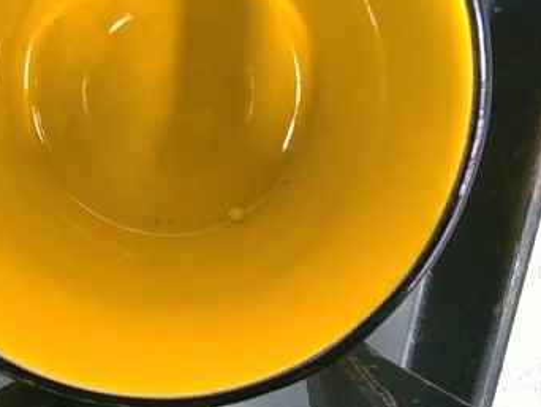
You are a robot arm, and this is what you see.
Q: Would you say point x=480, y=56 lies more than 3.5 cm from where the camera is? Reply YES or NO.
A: YES
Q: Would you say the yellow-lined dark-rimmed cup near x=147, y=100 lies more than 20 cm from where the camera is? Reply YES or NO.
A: NO
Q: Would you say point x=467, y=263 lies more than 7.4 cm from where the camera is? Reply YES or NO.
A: YES
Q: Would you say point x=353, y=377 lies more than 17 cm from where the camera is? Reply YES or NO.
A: NO
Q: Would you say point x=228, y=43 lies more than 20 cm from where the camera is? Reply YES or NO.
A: NO
